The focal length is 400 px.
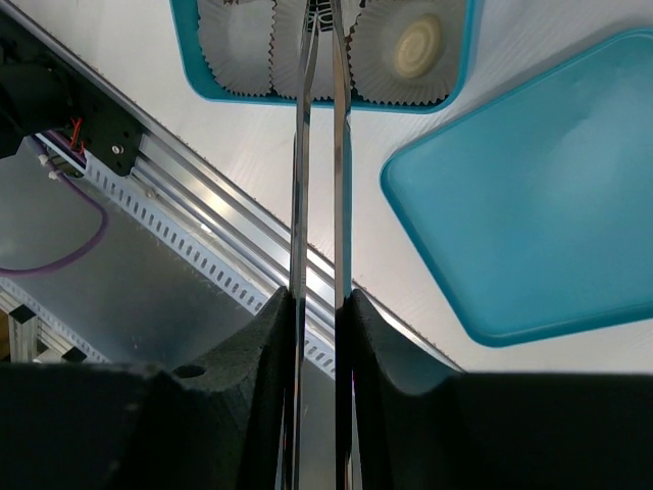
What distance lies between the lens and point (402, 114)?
0.927 ft

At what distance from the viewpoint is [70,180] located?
467mm

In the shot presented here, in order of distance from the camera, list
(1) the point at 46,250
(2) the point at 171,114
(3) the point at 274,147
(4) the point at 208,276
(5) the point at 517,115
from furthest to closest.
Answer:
(1) the point at 46,250 → (4) the point at 208,276 → (2) the point at 171,114 → (3) the point at 274,147 → (5) the point at 517,115

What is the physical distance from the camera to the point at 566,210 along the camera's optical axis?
0.888 feet

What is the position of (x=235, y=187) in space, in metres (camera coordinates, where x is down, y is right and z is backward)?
(-0.054, -0.088, -0.377)

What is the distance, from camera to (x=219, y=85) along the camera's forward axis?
294mm

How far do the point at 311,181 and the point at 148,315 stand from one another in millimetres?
346

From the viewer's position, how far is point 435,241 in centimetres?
32.2

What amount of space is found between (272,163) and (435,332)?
0.211 m

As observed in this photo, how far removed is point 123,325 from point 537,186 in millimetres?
567

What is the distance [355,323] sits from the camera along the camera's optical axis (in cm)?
10.7

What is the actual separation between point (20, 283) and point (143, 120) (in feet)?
1.540

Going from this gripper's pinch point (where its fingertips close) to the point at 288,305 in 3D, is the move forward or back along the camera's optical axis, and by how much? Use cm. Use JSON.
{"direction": "back", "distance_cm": 3.0}

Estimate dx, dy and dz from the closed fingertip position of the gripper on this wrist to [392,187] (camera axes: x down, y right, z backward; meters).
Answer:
(-0.063, 0.053, -0.163)

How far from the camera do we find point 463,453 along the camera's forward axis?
0.034 metres

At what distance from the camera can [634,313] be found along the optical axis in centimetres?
28.4

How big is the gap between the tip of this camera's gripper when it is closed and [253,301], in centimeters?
30.9

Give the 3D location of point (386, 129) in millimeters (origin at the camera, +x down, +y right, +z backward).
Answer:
(-85, 43, -292)

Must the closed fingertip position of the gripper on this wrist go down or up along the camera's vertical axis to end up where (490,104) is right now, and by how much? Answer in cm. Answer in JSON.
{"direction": "up", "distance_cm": 10.8}

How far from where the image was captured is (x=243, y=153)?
0.354m

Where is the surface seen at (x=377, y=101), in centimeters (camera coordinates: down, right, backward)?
(-9.2, 3.1, -25.5)

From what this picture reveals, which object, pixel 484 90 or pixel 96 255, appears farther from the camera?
pixel 96 255

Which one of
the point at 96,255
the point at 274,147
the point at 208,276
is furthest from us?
the point at 96,255

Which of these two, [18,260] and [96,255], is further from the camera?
[18,260]

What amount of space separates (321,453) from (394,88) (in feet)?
1.584

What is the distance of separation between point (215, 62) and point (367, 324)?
0.849 feet

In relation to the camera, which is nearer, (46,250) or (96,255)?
(96,255)
